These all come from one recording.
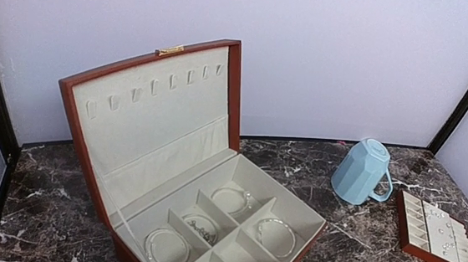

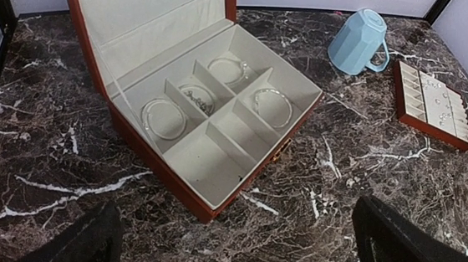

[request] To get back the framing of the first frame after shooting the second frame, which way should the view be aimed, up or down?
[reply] Up.
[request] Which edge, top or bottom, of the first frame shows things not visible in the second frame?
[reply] Top.
